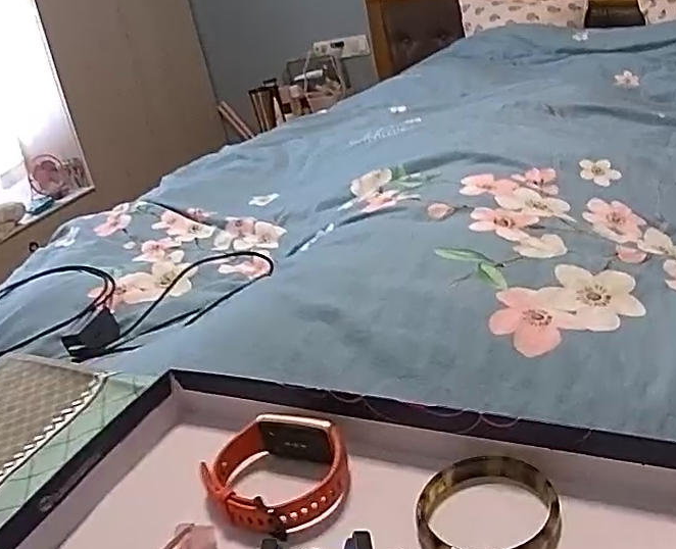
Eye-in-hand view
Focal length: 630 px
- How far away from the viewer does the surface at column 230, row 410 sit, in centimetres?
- 34.4 cm
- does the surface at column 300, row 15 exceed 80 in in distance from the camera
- Yes
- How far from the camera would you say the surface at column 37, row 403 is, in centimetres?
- 42.1 cm
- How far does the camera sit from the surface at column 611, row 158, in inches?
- 33.5 in
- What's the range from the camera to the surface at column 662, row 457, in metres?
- 0.229 m
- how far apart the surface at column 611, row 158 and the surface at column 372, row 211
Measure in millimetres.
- 387 mm
